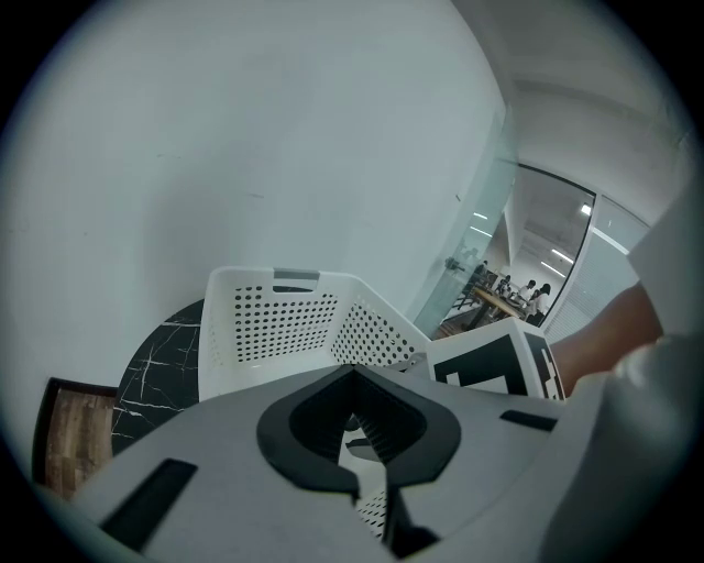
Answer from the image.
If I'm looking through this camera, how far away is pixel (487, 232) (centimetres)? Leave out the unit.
123.9
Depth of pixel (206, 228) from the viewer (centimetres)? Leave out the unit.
35.6
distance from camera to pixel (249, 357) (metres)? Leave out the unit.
0.279
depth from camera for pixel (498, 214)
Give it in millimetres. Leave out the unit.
1228
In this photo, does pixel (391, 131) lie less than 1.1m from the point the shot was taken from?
Yes
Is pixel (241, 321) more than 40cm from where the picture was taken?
No
